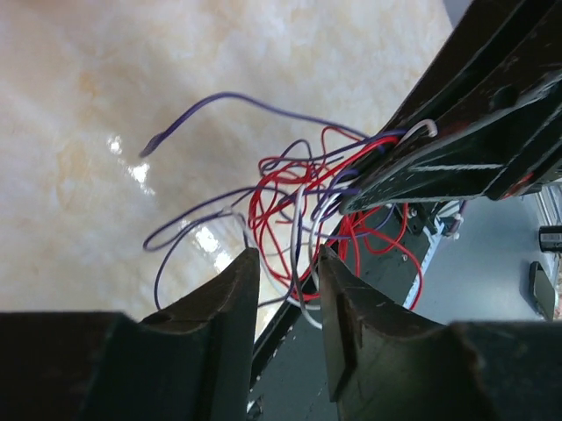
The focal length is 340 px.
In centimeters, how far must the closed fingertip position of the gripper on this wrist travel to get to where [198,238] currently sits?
11.0

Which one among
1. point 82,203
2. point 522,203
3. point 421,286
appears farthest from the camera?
point 522,203

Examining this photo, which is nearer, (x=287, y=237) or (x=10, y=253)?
(x=10, y=253)

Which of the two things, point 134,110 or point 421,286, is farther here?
point 421,286

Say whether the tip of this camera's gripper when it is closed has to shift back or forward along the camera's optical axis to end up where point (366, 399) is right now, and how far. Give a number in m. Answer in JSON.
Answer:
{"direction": "back", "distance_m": 0.088}

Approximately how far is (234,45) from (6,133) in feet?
0.55

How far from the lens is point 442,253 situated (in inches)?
17.90

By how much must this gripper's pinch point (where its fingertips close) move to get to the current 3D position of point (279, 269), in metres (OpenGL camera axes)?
(-0.006, -0.030, -0.136)

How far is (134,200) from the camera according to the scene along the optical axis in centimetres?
21.5

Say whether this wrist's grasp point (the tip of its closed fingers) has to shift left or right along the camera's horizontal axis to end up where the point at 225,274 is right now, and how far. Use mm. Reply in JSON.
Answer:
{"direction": "left", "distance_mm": 20}

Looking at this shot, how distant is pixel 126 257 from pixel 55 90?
10.3cm

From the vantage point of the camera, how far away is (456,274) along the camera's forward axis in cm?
47.5

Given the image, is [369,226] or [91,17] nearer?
[91,17]

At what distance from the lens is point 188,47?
0.801 feet

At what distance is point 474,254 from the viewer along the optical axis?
0.52 m

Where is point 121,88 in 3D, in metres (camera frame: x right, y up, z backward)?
(-0.103, 0.077, -0.213)

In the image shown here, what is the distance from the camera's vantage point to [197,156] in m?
0.24

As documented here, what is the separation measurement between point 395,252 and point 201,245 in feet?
0.76

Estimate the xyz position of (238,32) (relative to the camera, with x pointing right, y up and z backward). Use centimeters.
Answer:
(-3.8, 14.3, -27.2)

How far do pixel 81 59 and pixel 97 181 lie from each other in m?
0.07

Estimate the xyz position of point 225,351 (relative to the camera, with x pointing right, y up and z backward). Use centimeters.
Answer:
(-1.2, -2.7, -6.6)

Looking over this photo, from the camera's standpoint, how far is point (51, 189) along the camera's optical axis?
187 mm

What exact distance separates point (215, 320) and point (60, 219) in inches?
6.39

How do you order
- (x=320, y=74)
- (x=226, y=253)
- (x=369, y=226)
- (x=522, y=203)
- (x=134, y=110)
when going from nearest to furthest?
1. (x=134, y=110)
2. (x=226, y=253)
3. (x=320, y=74)
4. (x=369, y=226)
5. (x=522, y=203)

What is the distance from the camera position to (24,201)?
17.8cm

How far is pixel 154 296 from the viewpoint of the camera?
0.22m

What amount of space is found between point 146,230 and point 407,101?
169 millimetres
